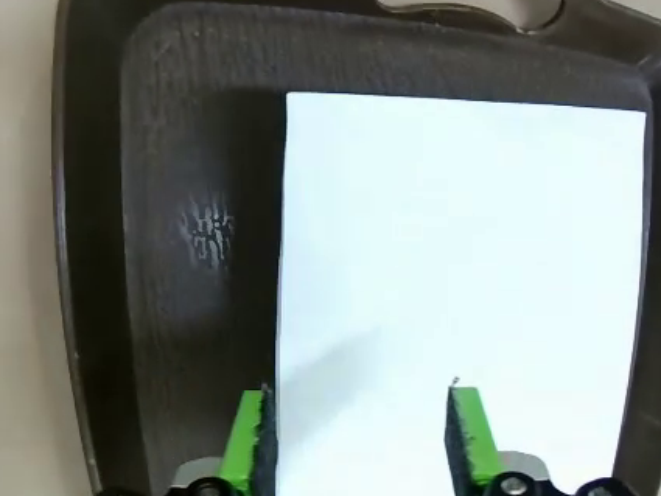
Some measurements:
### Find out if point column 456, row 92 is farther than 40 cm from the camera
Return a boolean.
false

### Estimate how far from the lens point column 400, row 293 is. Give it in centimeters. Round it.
It's 21 cm away.

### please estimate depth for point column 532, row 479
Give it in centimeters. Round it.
Point column 532, row 479 sits about 11 cm away.

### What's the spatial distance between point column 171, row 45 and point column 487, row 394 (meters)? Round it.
They're about 0.19 m apart.

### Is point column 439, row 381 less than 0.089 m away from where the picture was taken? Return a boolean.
false

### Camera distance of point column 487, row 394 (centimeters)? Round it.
Around 23 cm.

